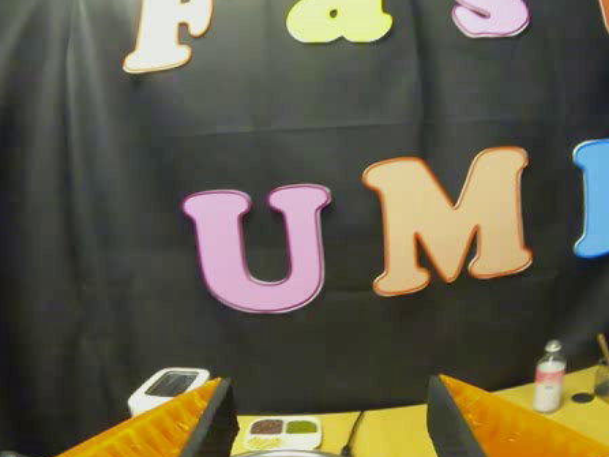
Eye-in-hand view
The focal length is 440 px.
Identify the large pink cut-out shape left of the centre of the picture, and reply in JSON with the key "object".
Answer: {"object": "letter U"}
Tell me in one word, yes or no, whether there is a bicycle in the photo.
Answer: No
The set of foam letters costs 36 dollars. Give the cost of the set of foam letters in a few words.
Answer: 36 dollars
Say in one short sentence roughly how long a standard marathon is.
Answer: A standard marathon is about 42.2 kilometres long.
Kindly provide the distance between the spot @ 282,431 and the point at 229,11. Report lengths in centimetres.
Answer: ~107 cm
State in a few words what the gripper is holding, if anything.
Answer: Nothing, it's empty
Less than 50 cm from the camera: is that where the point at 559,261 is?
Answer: no
